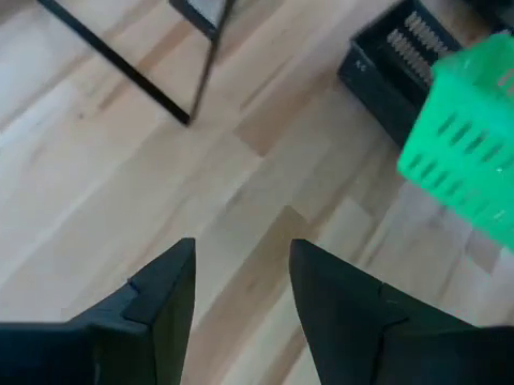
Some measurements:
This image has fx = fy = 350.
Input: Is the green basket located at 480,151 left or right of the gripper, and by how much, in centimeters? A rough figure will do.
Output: Right 11 cm.
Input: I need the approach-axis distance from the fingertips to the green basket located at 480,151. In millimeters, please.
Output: 63 mm.
